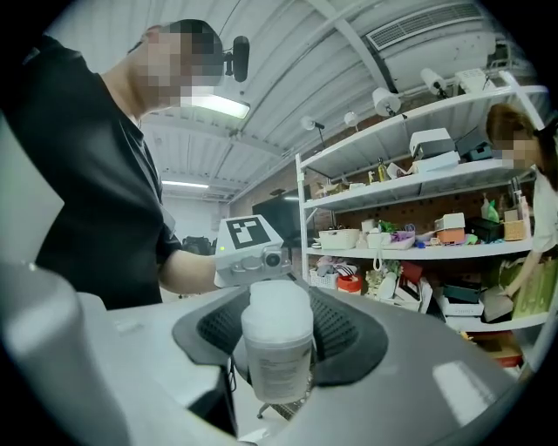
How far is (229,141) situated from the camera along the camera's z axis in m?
1.783

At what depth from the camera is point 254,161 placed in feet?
9.126

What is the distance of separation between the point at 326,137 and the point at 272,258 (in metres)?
2.049

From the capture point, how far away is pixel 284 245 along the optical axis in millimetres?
1623

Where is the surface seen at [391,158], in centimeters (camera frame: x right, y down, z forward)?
(107.4, -63.4, 97.3)

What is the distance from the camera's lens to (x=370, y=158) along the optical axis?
3.413ft

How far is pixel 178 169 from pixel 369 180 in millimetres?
3806

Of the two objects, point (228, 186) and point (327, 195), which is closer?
point (327, 195)

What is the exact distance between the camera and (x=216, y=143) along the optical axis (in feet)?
6.630

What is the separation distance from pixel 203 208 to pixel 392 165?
5152 mm

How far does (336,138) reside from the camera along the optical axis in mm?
1550

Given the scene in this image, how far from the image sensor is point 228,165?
2838mm

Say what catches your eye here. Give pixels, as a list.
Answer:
- container (277,354)

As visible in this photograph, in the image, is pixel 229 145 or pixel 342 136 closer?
pixel 342 136

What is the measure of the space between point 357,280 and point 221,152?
2917 millimetres

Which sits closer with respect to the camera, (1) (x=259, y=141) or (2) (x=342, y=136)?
(2) (x=342, y=136)

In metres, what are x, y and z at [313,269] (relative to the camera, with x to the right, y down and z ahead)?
(0.301, 0.413, 1.126)

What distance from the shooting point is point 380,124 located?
0.613m
